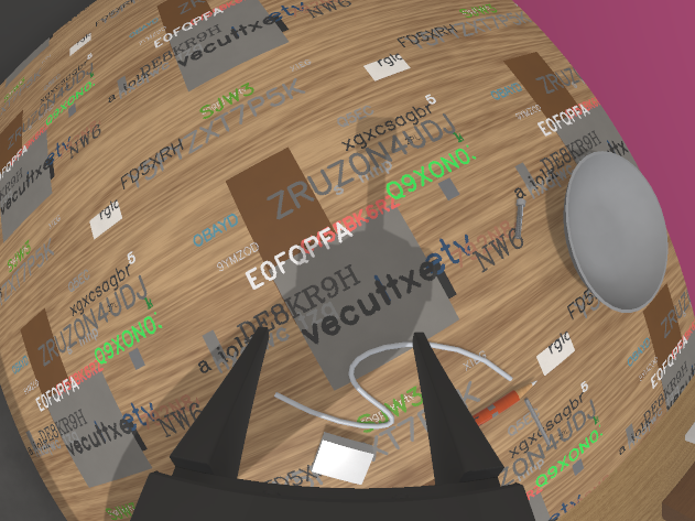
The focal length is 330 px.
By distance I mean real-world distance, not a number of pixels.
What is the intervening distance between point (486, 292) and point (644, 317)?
0.749 feet

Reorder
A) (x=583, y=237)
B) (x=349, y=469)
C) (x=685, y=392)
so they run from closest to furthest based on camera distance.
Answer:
1. (x=349, y=469)
2. (x=583, y=237)
3. (x=685, y=392)

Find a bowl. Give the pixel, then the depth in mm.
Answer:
(615, 231), 283 mm

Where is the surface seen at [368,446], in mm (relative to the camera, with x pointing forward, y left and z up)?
(255, -18, -160)

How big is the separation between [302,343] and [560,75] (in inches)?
16.95

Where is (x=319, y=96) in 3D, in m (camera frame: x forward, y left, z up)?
(0.300, 0.027, 0.162)

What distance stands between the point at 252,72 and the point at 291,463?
38.7cm

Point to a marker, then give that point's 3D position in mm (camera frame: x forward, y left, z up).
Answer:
[501,404], at (254, -137, -128)

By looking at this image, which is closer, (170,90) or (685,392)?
(170,90)

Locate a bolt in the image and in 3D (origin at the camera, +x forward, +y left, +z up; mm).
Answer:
(519,217), at (280, -160, 40)

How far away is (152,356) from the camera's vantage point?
0.875 feet

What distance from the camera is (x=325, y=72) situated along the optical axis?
0.998 feet

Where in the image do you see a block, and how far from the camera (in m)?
(343, 458), 0.240 m

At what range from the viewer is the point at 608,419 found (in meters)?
0.261

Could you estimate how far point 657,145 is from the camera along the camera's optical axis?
12.79 inches

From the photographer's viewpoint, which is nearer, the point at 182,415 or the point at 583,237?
the point at 182,415

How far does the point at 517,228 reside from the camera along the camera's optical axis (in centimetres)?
28.0

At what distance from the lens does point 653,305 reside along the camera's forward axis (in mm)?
277

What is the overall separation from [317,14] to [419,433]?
455mm

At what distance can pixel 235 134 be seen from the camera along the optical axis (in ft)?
0.965

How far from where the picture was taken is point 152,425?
10.14 inches
